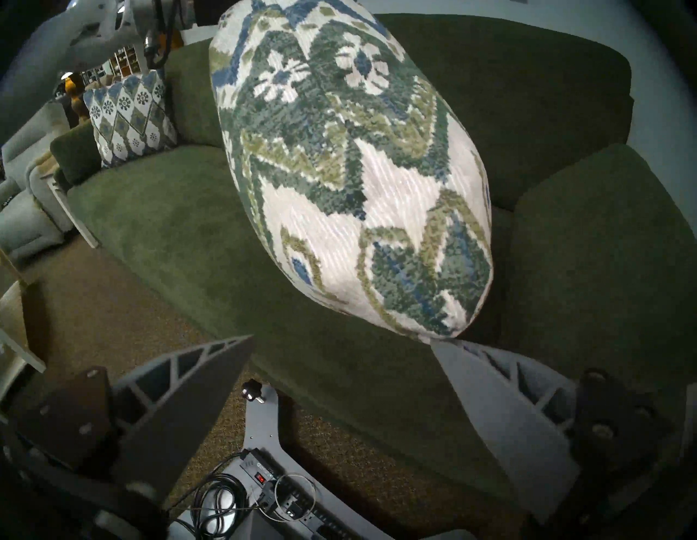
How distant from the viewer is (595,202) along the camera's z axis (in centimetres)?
31.7

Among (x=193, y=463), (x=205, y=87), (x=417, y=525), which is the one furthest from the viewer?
(x=205, y=87)

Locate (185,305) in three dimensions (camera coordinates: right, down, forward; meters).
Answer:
(-0.359, 0.086, 0.575)

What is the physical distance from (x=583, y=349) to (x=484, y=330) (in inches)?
6.71

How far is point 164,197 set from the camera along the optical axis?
77.9 centimetres

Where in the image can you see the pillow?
(351, 170)

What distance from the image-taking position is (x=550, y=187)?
0.44 meters

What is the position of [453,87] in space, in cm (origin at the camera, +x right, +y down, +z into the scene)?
(25.7, -42.3, 56.4)

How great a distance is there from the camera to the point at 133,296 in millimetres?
1214

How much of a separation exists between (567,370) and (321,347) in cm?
32.7

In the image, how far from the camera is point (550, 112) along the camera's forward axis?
477 mm

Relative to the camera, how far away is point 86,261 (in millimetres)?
1446

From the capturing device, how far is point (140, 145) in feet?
3.40

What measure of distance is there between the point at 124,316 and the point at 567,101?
1.78 m

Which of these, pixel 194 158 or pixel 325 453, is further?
pixel 194 158

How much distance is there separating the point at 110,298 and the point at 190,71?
3.822 ft

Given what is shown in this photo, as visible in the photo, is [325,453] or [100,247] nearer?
[325,453]

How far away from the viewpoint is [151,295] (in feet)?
3.96
